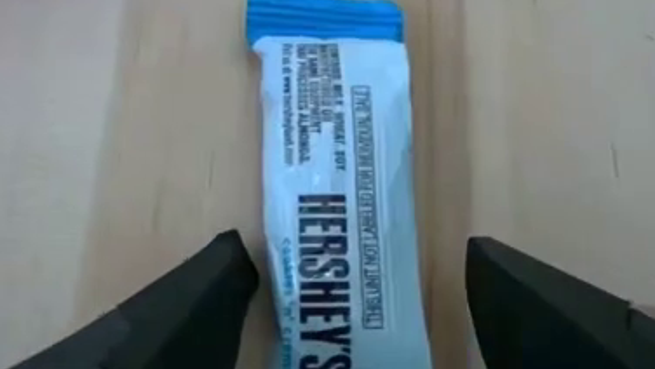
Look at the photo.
Q: What's the depth to the point at <584, 338>?
A. 7cm
B. 59cm
C. 14cm
D. 29cm
A: A.
Q: Camera distance of the point at <514, 254>?
A. 10cm
B. 19cm
A: A.
Q: Please report how much more distance separates the camera from the point at <586, 197> than from the point at <215, 347>.
A. 4cm
B. 2cm
A: A.
